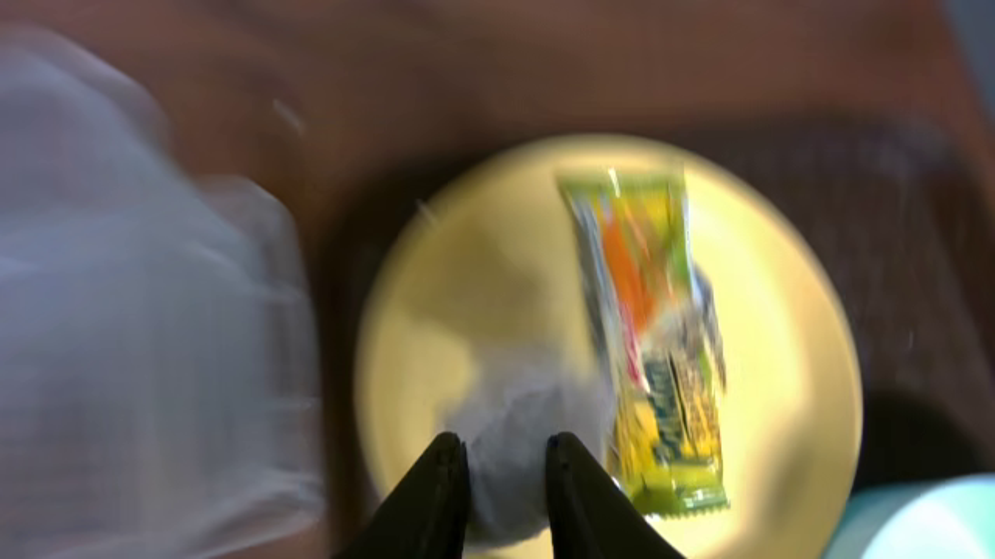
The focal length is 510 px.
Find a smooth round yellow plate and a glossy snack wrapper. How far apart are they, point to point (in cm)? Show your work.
Smooth round yellow plate: pixel (478, 284), depth: about 20.7 cm
Glossy snack wrapper: pixel (655, 331), depth: about 19.8 cm
Gap in the image plane: about 7.2 cm
Depth gap = 20.7 - 19.8 = 0.9 cm
Total distance = sqrt(gap in the image plane^2 + depth gap^2) = sqrt(7.2^2 + 0.9^2) = 7.3 cm
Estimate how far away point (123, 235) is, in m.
0.21
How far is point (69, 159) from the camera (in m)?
0.21
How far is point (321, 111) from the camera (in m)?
0.23
